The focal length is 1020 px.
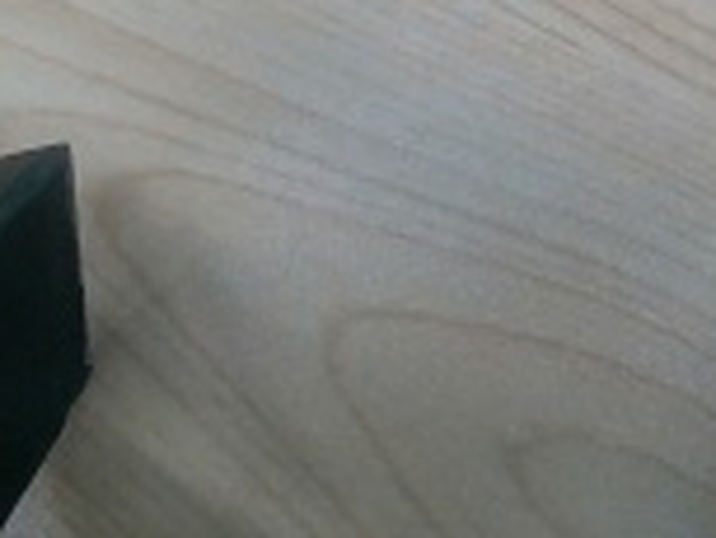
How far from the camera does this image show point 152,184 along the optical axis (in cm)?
11.1

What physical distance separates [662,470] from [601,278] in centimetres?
2.0

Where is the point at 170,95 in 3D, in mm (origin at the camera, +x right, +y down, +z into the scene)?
(-21, -20, 116)

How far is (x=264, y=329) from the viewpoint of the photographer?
10.5 cm

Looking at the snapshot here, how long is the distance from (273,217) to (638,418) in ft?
0.14

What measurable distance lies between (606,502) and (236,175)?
5.1cm

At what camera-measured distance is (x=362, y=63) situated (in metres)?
0.12

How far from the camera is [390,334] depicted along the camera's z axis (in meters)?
0.10

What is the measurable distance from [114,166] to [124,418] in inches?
1.12

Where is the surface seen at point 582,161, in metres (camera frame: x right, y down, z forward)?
(0.025, -0.012, 0.111)

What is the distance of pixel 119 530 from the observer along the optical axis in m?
0.10

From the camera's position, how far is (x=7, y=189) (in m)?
0.08

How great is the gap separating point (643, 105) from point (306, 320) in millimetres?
45

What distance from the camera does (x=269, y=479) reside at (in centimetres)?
9.9

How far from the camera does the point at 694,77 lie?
0.12 meters

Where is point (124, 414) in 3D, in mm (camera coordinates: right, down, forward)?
(-23, 14, 102)

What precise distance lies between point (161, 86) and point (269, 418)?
41mm

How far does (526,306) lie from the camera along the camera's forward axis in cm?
10.5
